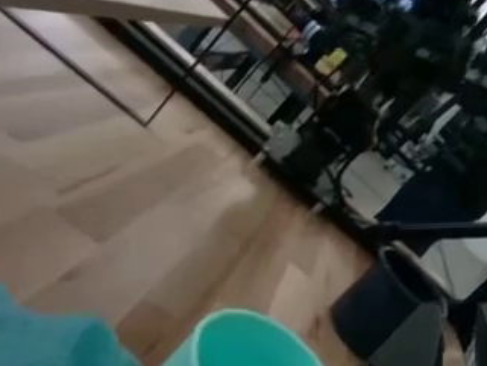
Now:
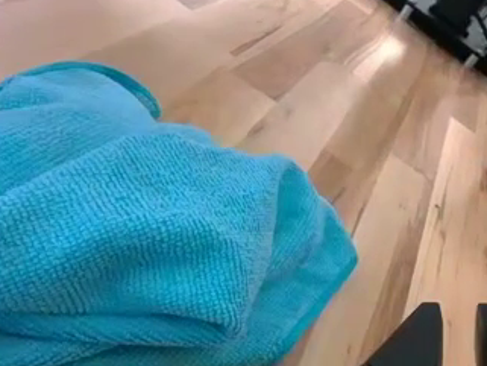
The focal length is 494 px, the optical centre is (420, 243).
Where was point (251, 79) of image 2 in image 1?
[74, 220]
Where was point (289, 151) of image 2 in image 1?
[100, 302]
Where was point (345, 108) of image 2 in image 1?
[176, 252]
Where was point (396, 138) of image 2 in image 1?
[227, 284]
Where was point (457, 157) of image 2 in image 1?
[288, 303]
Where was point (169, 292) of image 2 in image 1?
out of view
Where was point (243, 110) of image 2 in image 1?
[57, 253]
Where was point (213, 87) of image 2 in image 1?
[26, 228]
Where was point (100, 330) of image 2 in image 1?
out of view
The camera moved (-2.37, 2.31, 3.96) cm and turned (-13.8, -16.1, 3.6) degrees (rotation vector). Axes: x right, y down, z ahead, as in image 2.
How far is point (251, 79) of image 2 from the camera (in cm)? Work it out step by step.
Match in image 1: (74, 220)
Lens distortion: small
Without the rotation = (74, 220) rotated by (13.8, 16.1, -3.6) degrees = (239, 124)
Disparity in y = 124 - 79 = 45 px
Pixels from centre = 124 - 243 = -119 px
Depth = (focal length · move down - pixels from centre · move ahead) / disparity = (494 · 2.31 - (-119) · 3.96) / 45 = (1141.14 - (-471.24)) / 45 = 1612.38 / 45 = 35.8 cm
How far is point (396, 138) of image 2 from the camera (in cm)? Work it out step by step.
Match in image 1: (227, 284)
Lens distortion: small
Without the rotation = (227, 284) rotated by (13.8, 16.1, -3.6) degrees = (374, 172)
Disparity in y = 172 - 138 = 34 px
Pixels from centre = 172 - 243 = -71 px
Depth = (focal length · move down - pixels from centre · move ahead) / disparity = (494 · 2.31 - (-71) · 3.96) / 34 = (1141.14 - (-281.16)) / 34 = 1422.3 / 34 = 41.8 cm
